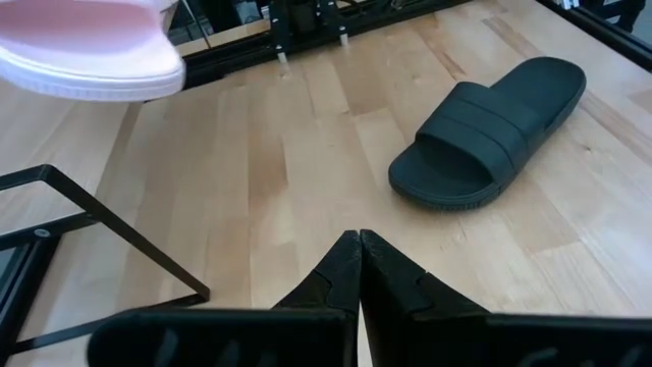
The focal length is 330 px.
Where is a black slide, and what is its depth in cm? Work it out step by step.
Position in the image: (490, 125)
Endpoints: (448, 94), (525, 162)
Apparent span = sqrt((525 - 448)^2 + (162 - 94)^2) = 103 px
True span: about 9.3 cm
Depth = focal length * true span / apparent span = 330 * 9.3 / 103 = 29.8 cm
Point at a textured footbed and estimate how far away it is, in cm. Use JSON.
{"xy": [440, 177], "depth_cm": 30.3}
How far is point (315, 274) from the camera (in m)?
0.072
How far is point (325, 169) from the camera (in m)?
0.373
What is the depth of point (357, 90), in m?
0.455
